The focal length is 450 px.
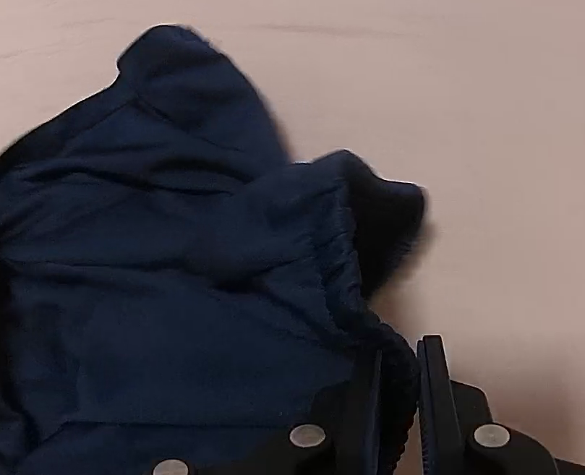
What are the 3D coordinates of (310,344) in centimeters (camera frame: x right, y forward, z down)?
(0.7, 19.5, 4.7)

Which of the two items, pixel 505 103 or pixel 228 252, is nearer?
pixel 228 252

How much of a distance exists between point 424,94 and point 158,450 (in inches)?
10.10

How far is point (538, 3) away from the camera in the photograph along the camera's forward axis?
0.303 metres

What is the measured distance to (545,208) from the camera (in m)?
0.237

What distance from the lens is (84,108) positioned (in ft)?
0.892

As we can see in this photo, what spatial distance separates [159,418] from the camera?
18.4cm

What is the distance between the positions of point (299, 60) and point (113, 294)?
0.189 m

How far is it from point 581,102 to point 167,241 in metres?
0.289

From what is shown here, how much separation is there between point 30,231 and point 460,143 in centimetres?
26.6

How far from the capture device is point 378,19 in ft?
0.981

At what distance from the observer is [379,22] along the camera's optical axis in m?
0.298

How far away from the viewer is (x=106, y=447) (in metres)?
0.181

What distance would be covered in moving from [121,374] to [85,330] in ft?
0.100

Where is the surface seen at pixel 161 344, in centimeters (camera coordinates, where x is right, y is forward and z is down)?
(-6.2, 19.8, 4.8)

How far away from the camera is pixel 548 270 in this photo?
223mm

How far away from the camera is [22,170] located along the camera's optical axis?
25.1cm

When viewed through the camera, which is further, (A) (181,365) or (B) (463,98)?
(B) (463,98)

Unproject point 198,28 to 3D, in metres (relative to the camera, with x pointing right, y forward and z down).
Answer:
(-0.078, 0.306, -0.153)

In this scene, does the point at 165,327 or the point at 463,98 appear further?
the point at 463,98

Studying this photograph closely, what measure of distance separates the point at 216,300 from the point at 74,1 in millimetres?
324
